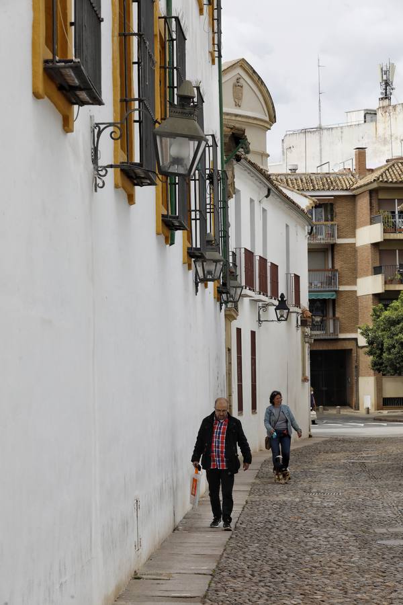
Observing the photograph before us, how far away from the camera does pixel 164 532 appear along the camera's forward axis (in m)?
11.0

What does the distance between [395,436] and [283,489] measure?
1826 cm

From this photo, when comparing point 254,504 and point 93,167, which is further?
point 254,504

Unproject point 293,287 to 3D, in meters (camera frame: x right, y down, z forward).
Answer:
(2.88, -0.47, 34.38)

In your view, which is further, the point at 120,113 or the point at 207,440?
the point at 207,440

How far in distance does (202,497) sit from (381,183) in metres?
44.8

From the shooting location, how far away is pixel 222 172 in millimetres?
19000

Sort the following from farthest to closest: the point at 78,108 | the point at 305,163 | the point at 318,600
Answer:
the point at 305,163
the point at 318,600
the point at 78,108

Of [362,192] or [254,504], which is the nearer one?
[254,504]

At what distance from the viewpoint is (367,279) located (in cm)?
6062

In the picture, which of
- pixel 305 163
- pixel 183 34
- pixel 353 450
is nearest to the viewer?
pixel 183 34

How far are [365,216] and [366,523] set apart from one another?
4886 cm

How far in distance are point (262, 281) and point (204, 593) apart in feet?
69.4

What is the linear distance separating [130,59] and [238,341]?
705 inches

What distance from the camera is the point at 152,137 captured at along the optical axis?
902 cm

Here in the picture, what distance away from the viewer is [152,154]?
9094 mm

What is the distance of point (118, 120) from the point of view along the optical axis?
322 inches

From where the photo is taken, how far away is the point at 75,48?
6027 mm

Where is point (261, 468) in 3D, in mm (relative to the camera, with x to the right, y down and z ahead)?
(1178, 3259, 21625)

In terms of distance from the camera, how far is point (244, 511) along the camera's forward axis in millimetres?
13992

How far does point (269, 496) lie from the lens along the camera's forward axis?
15906 mm

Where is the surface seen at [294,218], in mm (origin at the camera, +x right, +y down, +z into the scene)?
(2909, -2615, 34500)

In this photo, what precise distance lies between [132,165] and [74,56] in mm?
1983
